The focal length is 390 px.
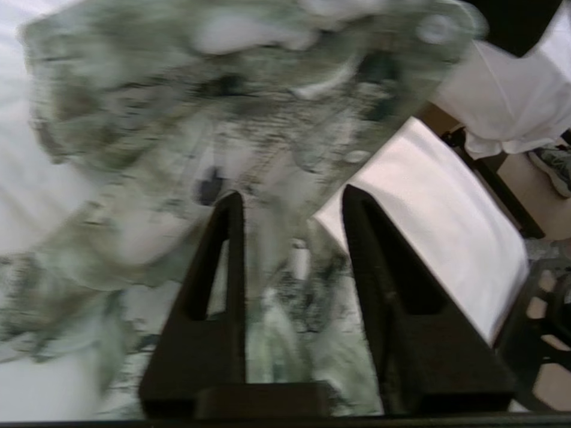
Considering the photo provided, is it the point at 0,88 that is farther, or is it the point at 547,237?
the point at 547,237

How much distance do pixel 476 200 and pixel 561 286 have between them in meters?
0.147

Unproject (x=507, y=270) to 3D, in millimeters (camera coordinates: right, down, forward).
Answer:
(293, 76, 533)

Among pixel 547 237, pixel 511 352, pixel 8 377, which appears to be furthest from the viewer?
pixel 547 237

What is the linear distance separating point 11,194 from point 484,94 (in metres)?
1.059

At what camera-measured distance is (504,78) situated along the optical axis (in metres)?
0.972

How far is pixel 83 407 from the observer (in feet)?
0.961

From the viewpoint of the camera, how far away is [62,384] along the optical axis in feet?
0.948

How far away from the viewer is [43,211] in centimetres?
32.8

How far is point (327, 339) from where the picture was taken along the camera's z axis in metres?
0.364

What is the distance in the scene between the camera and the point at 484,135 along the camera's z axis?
109.7 centimetres

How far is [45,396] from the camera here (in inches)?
11.05

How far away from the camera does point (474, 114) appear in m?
1.068

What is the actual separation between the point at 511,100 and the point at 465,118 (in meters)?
0.120

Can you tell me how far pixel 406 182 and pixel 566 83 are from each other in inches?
26.36

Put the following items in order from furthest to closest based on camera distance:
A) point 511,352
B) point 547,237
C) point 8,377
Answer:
1. point 547,237
2. point 511,352
3. point 8,377

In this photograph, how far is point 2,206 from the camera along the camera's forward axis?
1.043ft

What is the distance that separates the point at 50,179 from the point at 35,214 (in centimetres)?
3.7

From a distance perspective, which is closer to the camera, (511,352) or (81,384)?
(81,384)

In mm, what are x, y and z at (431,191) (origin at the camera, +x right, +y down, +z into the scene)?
(187, -29, 516)

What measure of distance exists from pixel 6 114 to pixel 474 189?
0.560m

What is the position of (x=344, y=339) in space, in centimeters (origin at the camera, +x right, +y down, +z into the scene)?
(5.4, 11.8, 36.6)

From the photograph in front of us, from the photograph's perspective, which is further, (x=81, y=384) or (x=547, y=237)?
(x=547, y=237)
